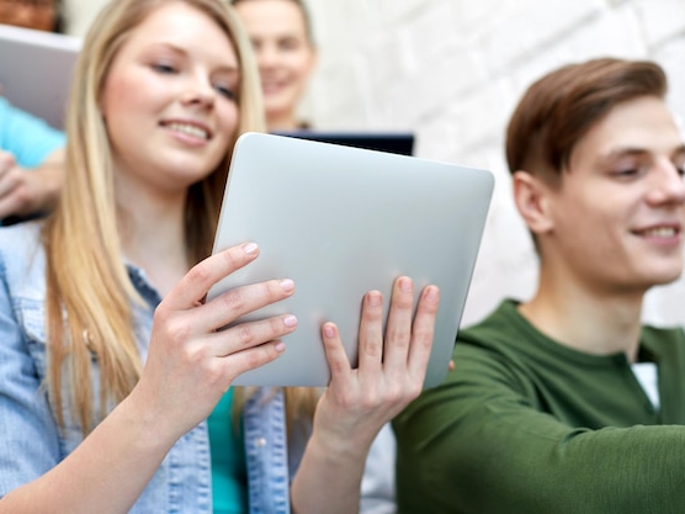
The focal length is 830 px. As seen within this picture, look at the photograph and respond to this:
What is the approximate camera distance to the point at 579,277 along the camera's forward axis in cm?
117

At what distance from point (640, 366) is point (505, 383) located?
0.92 feet

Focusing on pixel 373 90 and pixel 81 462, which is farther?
pixel 373 90

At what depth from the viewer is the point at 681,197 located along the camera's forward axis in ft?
3.65

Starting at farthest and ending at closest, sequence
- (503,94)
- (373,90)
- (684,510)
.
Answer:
(373,90)
(503,94)
(684,510)

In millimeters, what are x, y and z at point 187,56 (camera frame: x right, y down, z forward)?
(-210, -273, 1135)

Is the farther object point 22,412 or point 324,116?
point 324,116

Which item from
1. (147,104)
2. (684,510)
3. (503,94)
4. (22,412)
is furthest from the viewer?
(503,94)

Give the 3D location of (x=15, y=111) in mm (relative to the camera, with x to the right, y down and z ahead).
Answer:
(-538, -239, 1373)

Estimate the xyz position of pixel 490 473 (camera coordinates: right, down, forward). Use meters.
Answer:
(0.16, 0.23, 0.87)

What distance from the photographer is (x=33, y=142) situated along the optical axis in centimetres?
136

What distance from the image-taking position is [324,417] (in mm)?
900

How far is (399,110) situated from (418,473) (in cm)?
119

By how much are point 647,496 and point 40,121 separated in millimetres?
1163

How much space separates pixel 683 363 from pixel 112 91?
89 centimetres

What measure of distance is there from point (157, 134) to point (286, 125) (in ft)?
2.99

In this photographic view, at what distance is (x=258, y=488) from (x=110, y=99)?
0.55m

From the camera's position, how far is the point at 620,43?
147 centimetres

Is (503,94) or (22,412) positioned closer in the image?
(22,412)

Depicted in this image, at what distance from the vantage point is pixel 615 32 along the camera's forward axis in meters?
1.48

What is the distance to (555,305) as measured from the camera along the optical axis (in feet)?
3.90

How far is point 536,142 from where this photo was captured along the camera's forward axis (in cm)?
123

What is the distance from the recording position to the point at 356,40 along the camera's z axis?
2207 mm
